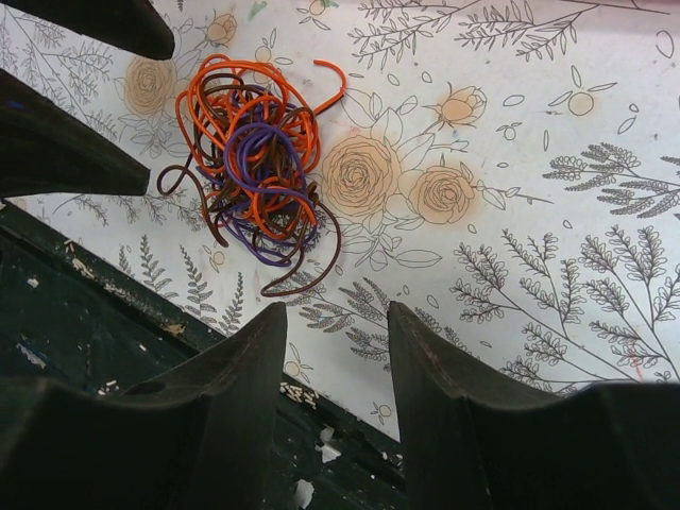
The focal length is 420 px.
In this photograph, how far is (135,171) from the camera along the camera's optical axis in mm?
139

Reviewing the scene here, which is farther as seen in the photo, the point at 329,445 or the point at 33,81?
the point at 33,81

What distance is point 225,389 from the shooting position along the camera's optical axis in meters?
0.074

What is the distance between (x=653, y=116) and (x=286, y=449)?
0.227 meters

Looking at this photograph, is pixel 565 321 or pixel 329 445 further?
pixel 329 445

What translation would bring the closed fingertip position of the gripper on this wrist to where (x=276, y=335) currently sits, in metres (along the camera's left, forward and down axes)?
(0.017, -0.025, 0.003)

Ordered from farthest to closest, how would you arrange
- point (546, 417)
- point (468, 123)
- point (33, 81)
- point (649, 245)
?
point (33, 81) → point (468, 123) → point (649, 245) → point (546, 417)

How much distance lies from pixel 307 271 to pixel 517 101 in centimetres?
12.3

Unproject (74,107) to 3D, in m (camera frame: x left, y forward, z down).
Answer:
(0.175, 0.271, -0.100)

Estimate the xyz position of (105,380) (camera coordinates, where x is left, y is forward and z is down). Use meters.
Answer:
(0.153, 0.270, 0.079)

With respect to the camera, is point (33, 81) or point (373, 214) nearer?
point (373, 214)

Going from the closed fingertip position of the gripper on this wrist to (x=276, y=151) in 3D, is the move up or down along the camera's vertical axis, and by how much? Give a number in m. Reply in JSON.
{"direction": "up", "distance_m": 0.065}

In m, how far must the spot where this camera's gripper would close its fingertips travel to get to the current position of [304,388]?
0.088

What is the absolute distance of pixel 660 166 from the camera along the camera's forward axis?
6.20 inches

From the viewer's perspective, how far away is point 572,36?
0.167 metres

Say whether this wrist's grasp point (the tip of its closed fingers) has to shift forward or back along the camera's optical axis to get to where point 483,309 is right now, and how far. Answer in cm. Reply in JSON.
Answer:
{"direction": "forward", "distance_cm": 3.3}

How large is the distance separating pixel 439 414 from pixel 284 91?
17.0cm

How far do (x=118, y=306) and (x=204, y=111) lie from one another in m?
0.161

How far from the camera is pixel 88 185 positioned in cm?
13.7

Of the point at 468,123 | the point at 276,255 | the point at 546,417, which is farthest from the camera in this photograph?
the point at 276,255

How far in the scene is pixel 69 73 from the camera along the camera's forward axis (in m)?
0.273

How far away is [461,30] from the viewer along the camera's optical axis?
0.183 m

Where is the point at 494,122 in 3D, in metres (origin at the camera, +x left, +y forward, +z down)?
(-0.066, 0.179, -0.059)

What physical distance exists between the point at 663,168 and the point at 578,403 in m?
0.165

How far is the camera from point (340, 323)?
206 mm

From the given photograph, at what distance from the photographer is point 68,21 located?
160 mm

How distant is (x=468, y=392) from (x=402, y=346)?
0.040 m
